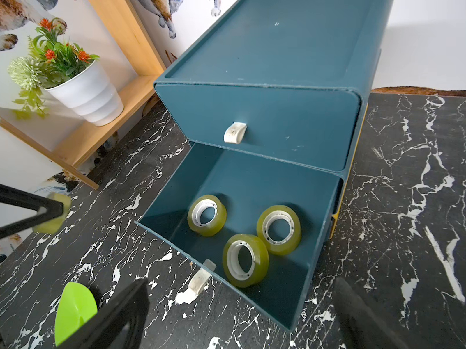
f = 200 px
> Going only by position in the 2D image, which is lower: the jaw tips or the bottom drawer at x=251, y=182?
the jaw tips
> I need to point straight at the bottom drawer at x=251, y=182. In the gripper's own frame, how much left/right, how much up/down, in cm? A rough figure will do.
right 1cm, then down 4cm
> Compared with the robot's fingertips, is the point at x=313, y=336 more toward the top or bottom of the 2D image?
bottom
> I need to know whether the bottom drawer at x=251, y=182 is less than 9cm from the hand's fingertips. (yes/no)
no
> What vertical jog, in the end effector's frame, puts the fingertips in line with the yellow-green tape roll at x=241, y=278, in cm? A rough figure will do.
down 8cm
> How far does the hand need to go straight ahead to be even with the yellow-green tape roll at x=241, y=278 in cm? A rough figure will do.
7cm
